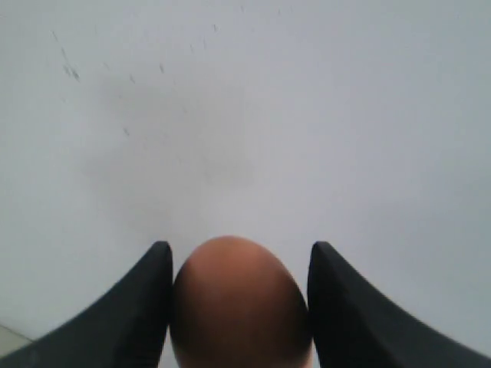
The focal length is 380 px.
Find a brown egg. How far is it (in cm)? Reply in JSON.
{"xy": [239, 317], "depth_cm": 10.1}
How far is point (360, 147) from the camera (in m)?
0.331
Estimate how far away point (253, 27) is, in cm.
33.0
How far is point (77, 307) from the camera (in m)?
0.454
